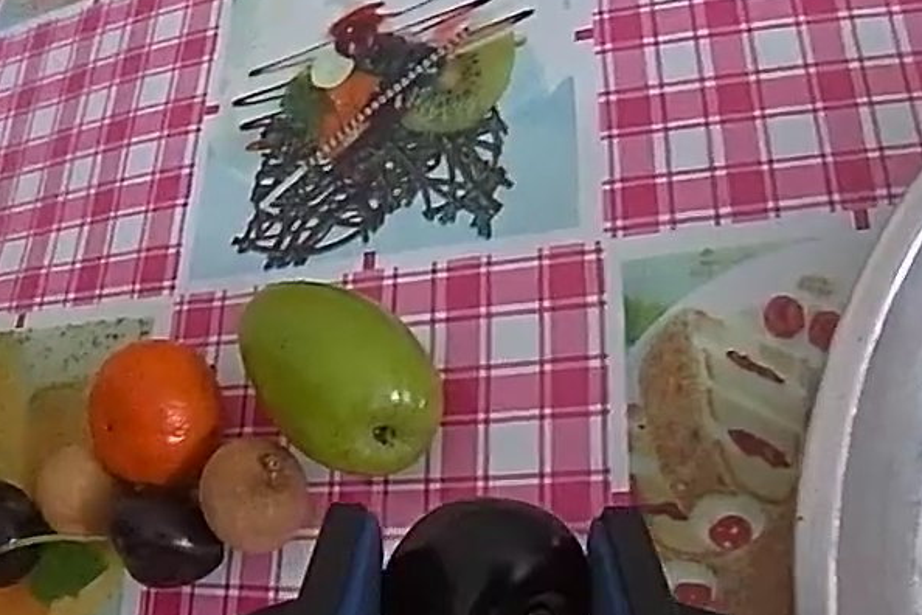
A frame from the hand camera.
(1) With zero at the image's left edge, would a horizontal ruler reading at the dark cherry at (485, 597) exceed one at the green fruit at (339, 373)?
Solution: Yes
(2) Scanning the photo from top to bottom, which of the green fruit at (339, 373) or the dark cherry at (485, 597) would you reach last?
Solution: The dark cherry
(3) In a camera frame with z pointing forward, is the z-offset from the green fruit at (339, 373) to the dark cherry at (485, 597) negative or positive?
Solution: Negative
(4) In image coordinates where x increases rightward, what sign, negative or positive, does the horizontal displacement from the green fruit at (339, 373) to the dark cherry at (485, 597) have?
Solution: Positive
